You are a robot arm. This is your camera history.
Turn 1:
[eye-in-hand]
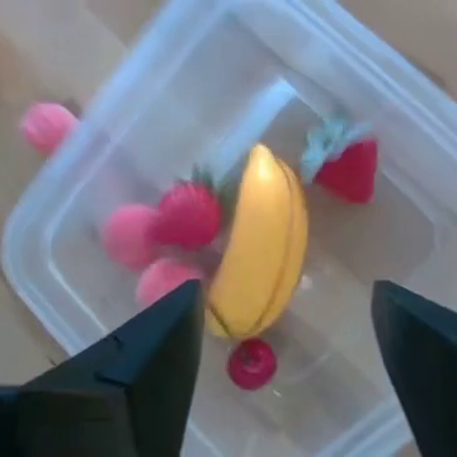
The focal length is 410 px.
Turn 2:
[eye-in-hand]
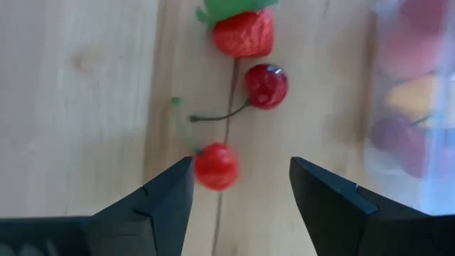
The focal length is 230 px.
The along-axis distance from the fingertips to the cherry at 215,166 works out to 1.3 centimetres.
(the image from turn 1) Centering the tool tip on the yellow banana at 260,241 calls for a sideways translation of 1.1 centimetres left.
